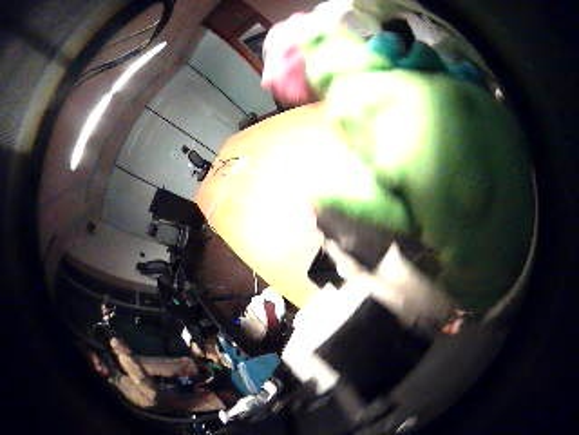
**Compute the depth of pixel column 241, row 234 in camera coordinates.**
~33 inches

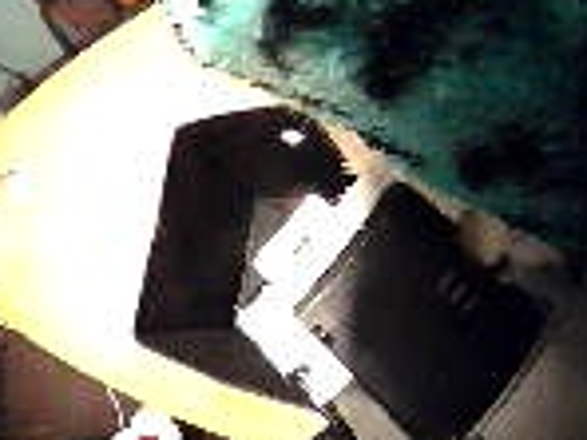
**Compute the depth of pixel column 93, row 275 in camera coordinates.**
~27 inches

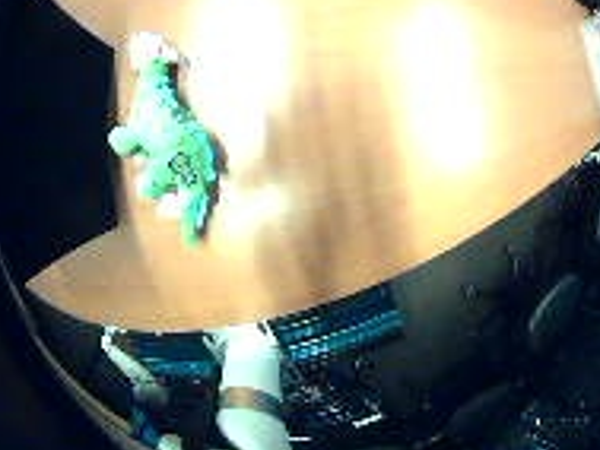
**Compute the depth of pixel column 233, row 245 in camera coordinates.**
~15 inches

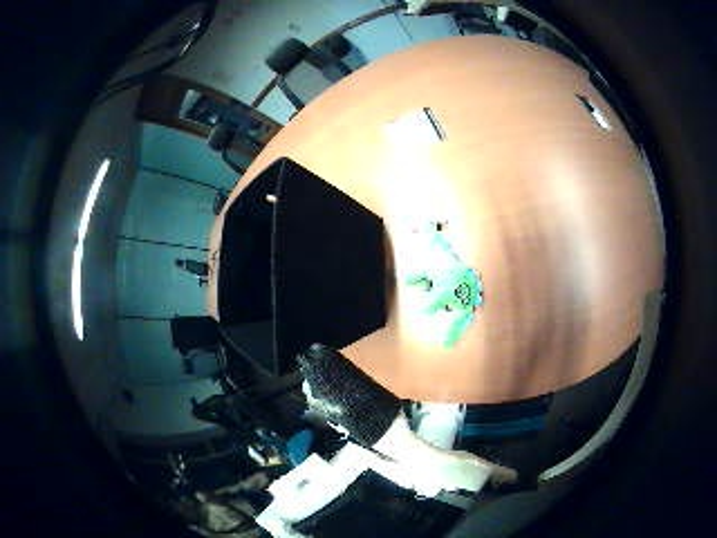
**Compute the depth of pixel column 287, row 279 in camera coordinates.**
~7 inches

